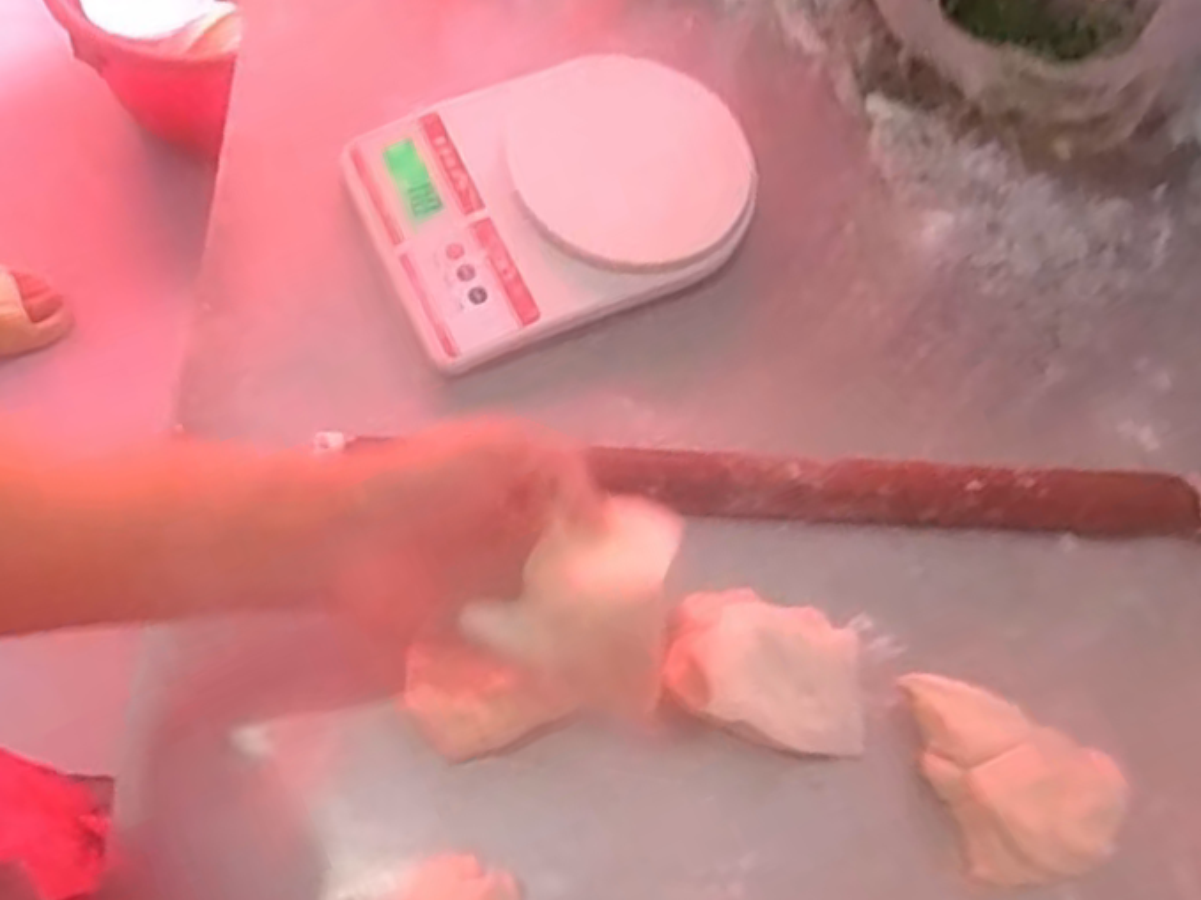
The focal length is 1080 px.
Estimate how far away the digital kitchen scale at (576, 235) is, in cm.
60.2
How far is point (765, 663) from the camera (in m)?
0.50
